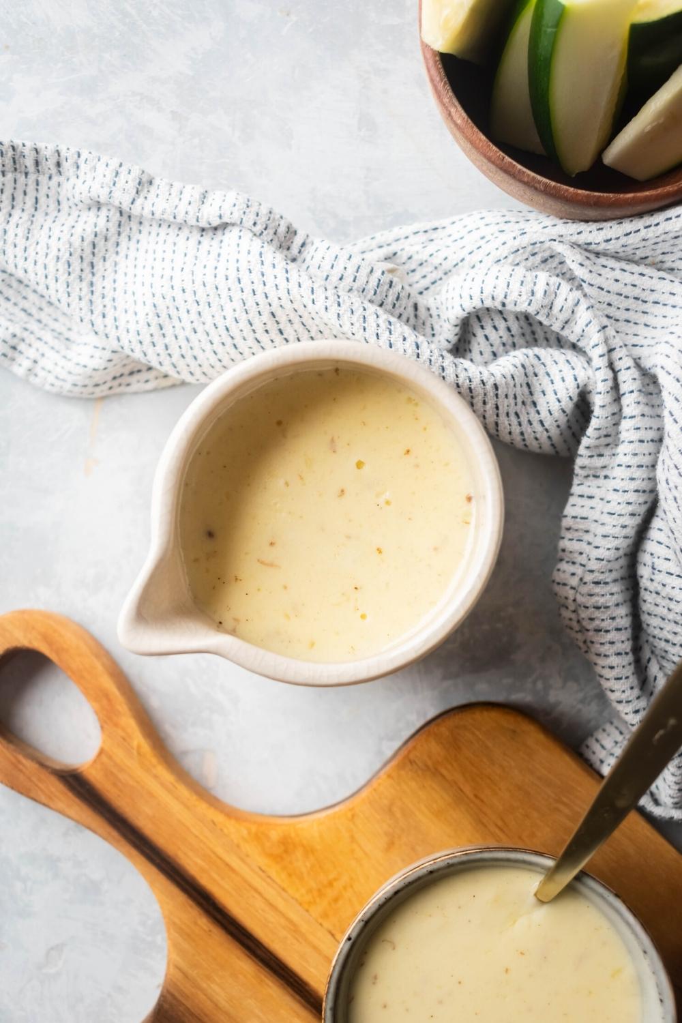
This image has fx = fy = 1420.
The white ceramic dish at (165, 565) appears at a camera distance of forty-eight centimetres.
The depth at the creamy yellow sauce at (325, 515) is forty-nine centimetres.
The real-world distance between the white ceramic dish at (165, 565) and the creamy yellow sauce at (325, 515) is approximately six centimetres.
